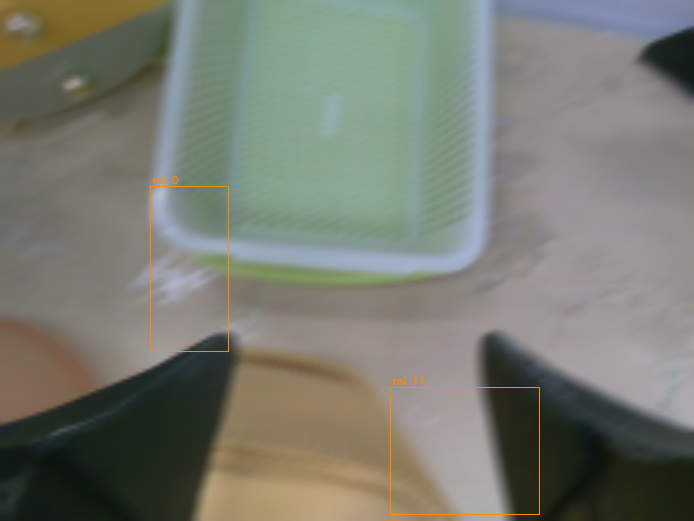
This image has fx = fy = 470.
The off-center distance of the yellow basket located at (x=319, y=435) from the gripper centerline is 1.8 centimeters left.
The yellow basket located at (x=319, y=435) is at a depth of 18.7 centimeters.
